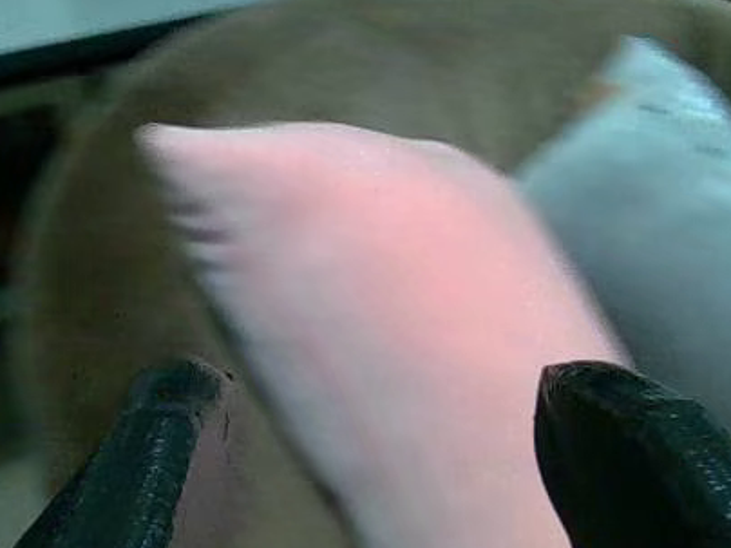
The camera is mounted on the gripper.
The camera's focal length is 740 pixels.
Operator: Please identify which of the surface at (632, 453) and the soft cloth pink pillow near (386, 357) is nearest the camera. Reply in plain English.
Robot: Checking the surface at (632, 453) against the soft cloth pink pillow near (386, 357), the one with less depth is the surface at (632, 453).
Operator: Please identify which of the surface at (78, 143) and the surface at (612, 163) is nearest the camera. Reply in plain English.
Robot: Checking the surface at (78, 143) against the surface at (612, 163), the one with less depth is the surface at (78, 143).
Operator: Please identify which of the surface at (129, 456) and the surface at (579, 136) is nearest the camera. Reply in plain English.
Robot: Checking the surface at (129, 456) against the surface at (579, 136), the one with less depth is the surface at (129, 456).
